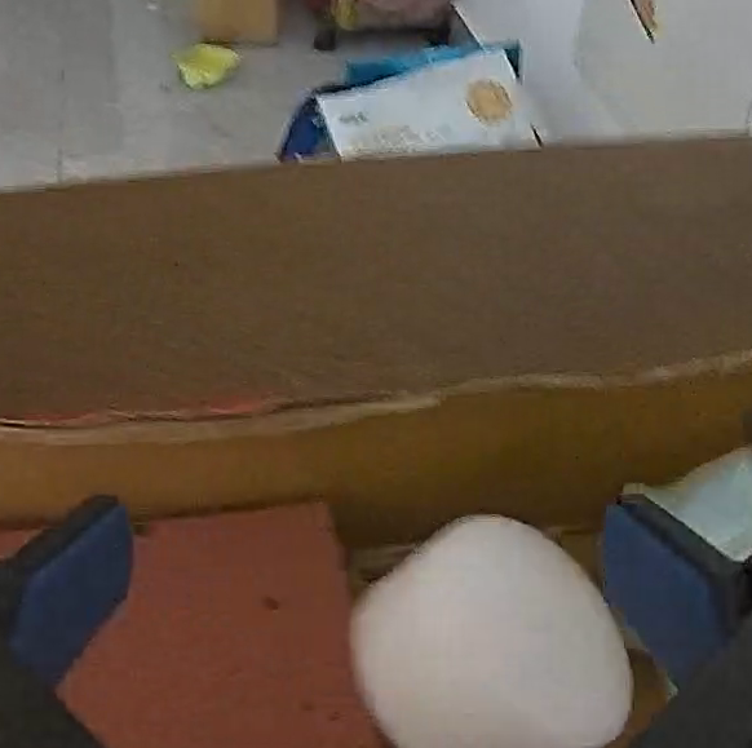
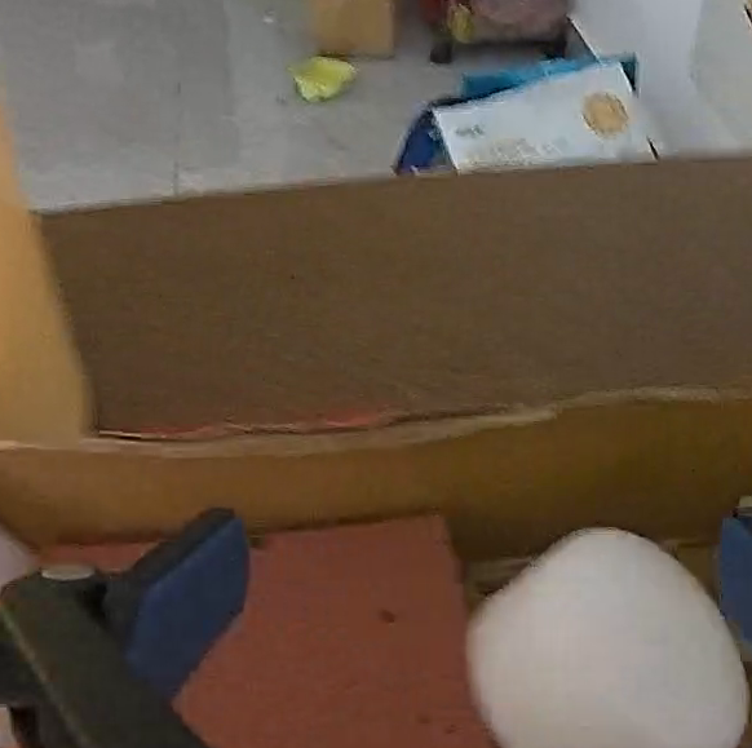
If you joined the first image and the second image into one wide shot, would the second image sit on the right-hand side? no
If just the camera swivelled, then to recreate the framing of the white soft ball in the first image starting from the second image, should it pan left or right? right
